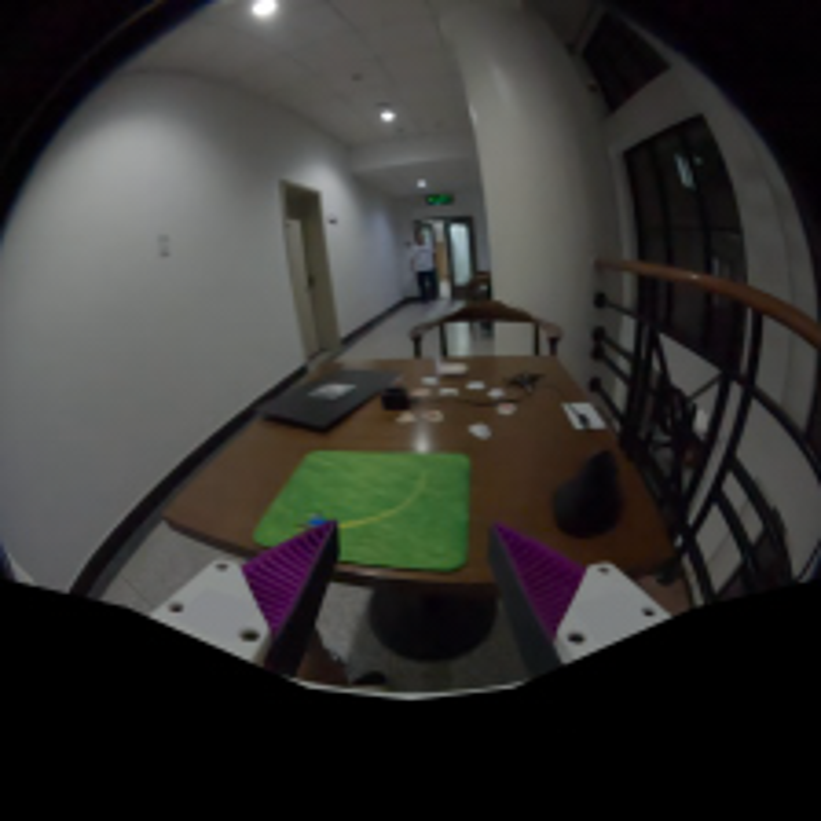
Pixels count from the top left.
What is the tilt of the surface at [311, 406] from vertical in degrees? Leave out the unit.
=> 89
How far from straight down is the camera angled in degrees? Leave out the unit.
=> 64
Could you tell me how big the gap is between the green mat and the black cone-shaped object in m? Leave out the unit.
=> 0.099
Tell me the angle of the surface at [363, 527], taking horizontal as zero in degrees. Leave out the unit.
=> 0
